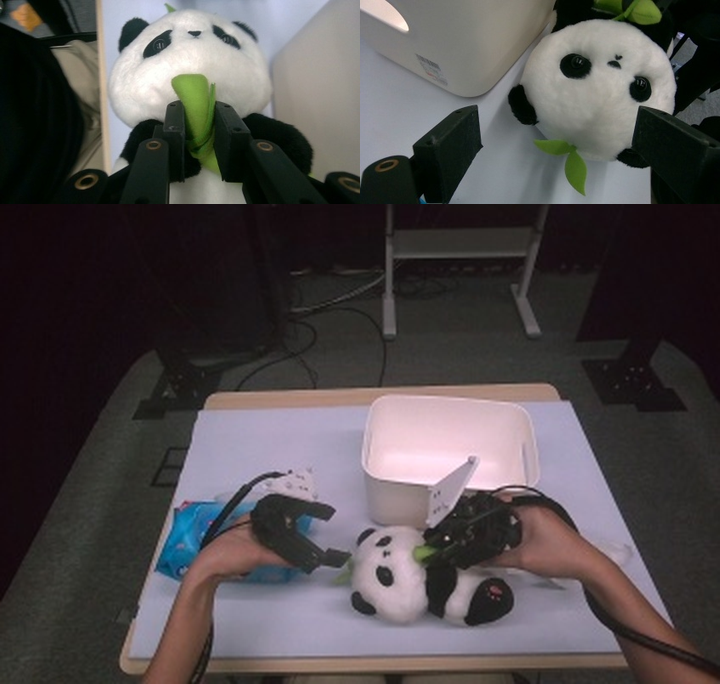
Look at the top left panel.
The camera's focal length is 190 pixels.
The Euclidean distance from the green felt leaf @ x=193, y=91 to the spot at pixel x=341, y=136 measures 11cm.
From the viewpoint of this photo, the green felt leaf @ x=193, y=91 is 10cm away.
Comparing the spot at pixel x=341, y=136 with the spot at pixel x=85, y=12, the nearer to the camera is the spot at pixel x=341, y=136.
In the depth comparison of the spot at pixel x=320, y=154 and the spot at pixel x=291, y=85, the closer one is the spot at pixel x=320, y=154.
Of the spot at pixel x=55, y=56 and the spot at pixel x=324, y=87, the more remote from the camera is the spot at pixel x=55, y=56.
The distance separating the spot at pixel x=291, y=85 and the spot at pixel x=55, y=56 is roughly 37cm.
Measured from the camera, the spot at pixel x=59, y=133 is 29cm away.
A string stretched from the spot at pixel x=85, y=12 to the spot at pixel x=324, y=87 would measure 119cm.
